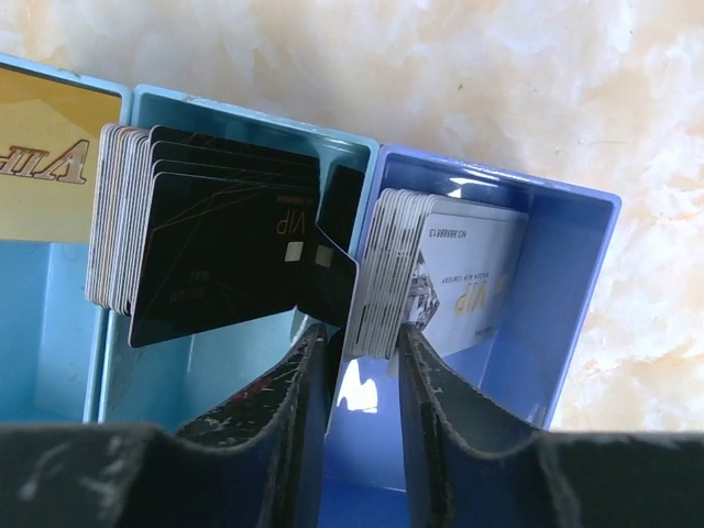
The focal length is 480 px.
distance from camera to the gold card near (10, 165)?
15.5 cm or so.

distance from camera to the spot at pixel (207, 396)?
23.9 cm or so.

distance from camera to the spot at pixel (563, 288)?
16.1 cm or so.

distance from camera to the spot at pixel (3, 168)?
15.4 cm or so.

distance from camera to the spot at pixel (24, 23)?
21.6 cm or so.

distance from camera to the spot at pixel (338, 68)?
20.8 cm or so.

